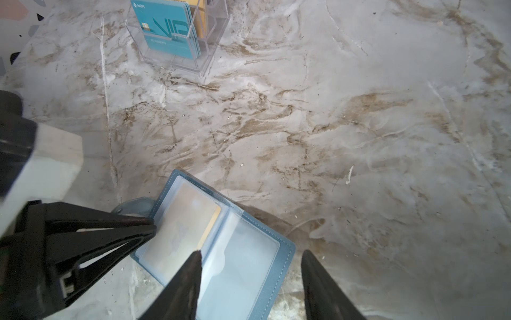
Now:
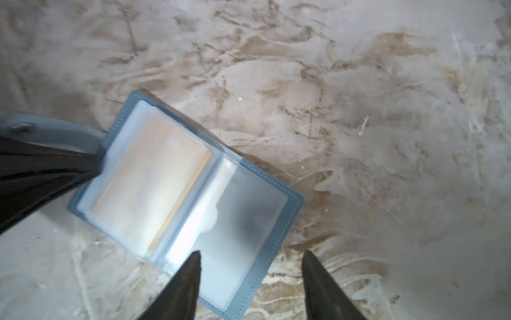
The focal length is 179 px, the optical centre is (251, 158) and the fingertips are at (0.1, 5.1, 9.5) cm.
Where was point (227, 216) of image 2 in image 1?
[233, 260]
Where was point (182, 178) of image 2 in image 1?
[201, 229]
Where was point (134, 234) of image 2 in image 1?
[167, 273]
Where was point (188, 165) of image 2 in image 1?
[205, 219]
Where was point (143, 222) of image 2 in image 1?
[173, 264]
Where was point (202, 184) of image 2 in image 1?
[216, 234]
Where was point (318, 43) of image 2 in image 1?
[299, 115]
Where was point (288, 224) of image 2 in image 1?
[284, 269]
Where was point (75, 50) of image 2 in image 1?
[143, 148]
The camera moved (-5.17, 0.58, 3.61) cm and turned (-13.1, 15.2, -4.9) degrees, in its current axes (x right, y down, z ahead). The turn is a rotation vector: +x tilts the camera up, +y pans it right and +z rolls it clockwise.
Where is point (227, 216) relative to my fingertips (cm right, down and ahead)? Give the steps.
Same point in image 1: (233, 260)
Lens distortion: small
Corrected for the turn = (233, 260) rotated by (13.1, -15.2, 4.9) degrees = (180, 212)
Shift in x = 180 - 227 = -47 px
Pixels from centre = 180 - 251 = -71 px
Depth = (focal length · move right - pixels from centre · move ahead) / shift = (179 · (-5.17) - (-71) · 3.61) / (-47) = (-925.43 - (-256.31)) / (-47) = -669.12 / (-47) = 14.2 cm
Right of the camera ≈ -1.9 cm
Down from the camera ≈ 4.2 cm
From the fingertips = (right, down, depth) - fingertips = (-1.9, 4.2, 14.2) - (0.1, 5.1, 9.5) = (-2.0, -0.9, 4.7) cm
If I closed now, would that point be between the fingertips? no
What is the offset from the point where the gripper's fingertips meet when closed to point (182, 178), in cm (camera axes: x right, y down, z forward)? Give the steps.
Same point in image 1: (201, 229)
Lens distortion: small
Corrected for the turn = (201, 229) rotated by (13.1, -15.2, 4.9) degrees = (145, 183)
Shift in x = 145 - 182 = -37 px
Pixels from centre = 145 - 251 = -106 px
Depth = (focal length · move right - pixels from centre · move ahead) / shift = (179 · (-5.17) - (-106) · 3.61) / (-37) = (-925.43 - (-382.66)) / (-37) = -542.77 / (-37) = 14.7 cm
Right of the camera ≈ -5.6 cm
Down from the camera ≈ 1.4 cm
From the fingertips = (right, down, depth) - fingertips = (-5.6, 1.4, 14.7) - (0.1, 5.1, 9.5) = (-5.7, -3.7, 5.2) cm
If I closed now, would that point be between the fingertips? no
